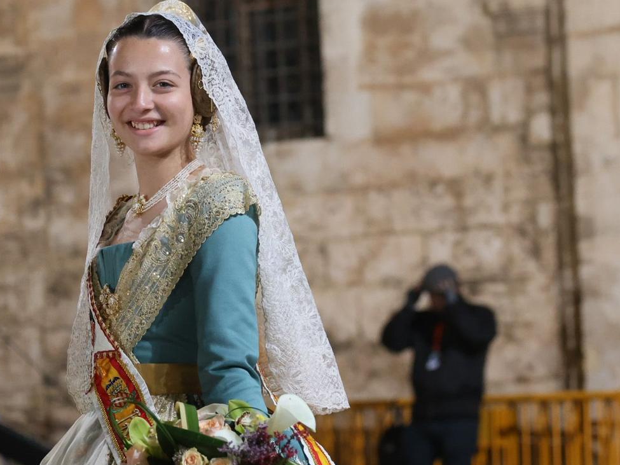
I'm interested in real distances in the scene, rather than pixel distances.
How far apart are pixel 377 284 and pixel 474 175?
0.89 m

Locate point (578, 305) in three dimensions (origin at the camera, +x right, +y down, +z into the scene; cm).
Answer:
(156, 42, 908)

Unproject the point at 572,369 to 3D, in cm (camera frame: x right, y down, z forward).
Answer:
(153, 80, 911)

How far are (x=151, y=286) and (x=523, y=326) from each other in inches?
263

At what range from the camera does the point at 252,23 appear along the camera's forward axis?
402 inches

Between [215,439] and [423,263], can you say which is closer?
[215,439]

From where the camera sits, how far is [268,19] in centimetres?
1019

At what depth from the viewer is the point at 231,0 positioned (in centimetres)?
1026

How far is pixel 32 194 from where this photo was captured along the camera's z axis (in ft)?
33.4

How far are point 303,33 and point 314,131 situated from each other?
0.65 metres

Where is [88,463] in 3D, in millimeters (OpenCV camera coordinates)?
(-406, 424, 2810)

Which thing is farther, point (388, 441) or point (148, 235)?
point (388, 441)

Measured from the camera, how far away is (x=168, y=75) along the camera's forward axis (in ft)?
9.41

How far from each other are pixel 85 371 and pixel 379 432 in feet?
20.0

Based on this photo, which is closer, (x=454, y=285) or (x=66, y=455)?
(x=66, y=455)

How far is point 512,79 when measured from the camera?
9374 mm

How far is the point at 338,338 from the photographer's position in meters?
9.55

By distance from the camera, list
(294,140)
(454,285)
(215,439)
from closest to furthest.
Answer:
(215,439) → (454,285) → (294,140)

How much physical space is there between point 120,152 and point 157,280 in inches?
16.3

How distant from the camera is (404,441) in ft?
26.8

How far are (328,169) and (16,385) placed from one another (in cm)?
253

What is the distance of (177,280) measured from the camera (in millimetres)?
2754

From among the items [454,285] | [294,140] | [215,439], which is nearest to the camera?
[215,439]
